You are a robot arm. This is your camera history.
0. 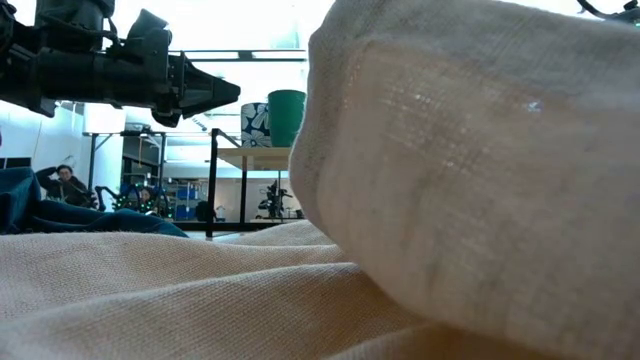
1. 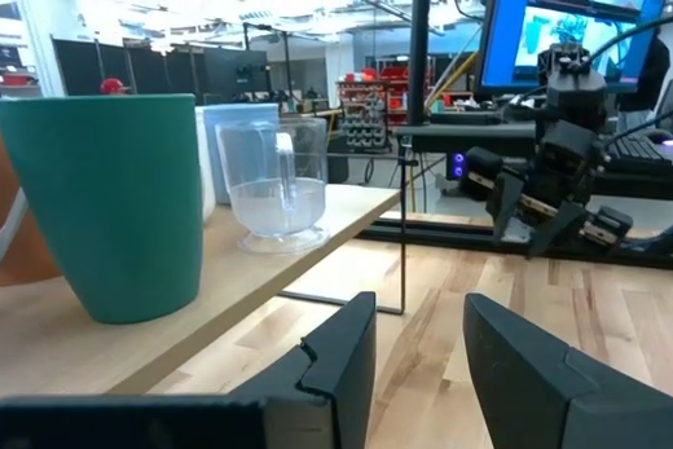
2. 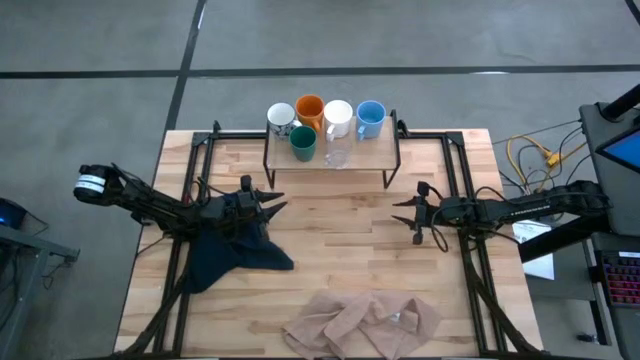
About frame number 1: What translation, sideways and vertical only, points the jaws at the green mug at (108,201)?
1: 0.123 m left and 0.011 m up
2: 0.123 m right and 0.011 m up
1
